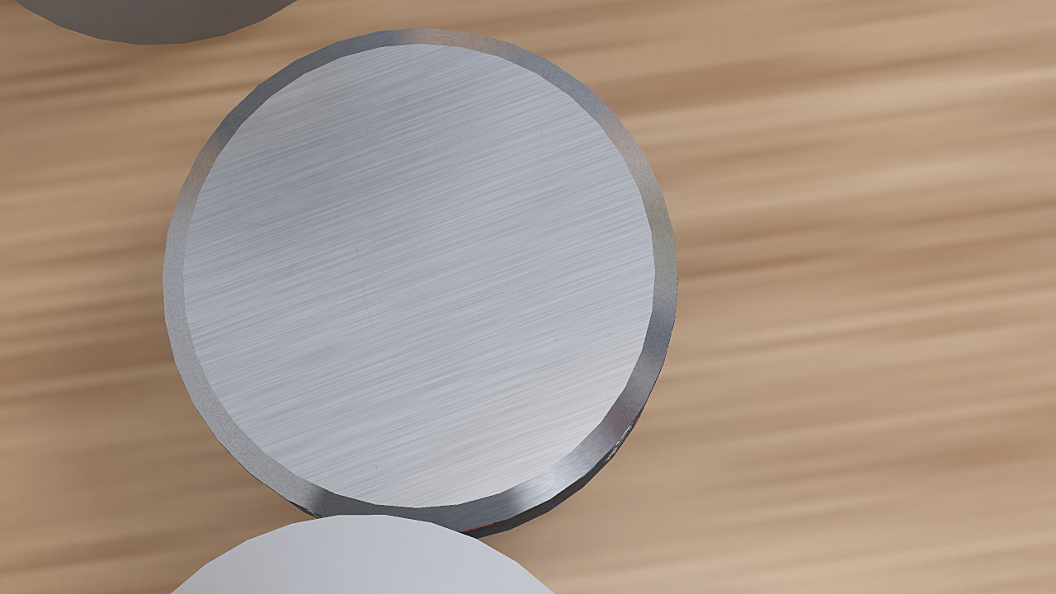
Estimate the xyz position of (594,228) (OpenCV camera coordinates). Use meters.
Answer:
(0.011, -0.011, 0.350)

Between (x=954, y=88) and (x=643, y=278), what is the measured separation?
8.0 cm

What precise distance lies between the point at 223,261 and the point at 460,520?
57mm

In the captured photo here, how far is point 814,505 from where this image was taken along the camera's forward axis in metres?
0.377

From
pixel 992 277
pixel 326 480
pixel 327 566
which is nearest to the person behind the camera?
pixel 327 566

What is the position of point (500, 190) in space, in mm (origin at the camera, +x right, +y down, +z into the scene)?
(-5, -17, 351)

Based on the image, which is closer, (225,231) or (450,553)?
(450,553)

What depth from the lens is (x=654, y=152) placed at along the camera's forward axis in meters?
0.388

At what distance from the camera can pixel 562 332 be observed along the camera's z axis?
0.347 metres

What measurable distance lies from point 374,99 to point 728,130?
0.233 feet

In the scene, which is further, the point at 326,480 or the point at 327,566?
the point at 326,480

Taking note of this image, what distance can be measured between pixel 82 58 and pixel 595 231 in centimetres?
10.6

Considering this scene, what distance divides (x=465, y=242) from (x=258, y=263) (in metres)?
0.034

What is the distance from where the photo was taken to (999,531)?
0.377 metres

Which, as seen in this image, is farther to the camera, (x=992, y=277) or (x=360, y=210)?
(x=992, y=277)

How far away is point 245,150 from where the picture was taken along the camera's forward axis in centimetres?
35.3

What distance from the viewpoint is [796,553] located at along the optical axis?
14.80 inches

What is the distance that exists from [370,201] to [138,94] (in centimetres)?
6.4

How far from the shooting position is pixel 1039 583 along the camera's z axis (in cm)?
37.5

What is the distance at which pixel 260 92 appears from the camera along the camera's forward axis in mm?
357

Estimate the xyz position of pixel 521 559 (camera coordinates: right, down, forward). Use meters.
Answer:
(-0.001, 0.046, 0.376)

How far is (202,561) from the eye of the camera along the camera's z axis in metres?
0.376

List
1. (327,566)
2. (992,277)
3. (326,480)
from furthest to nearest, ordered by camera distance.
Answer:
(992,277) → (326,480) → (327,566)
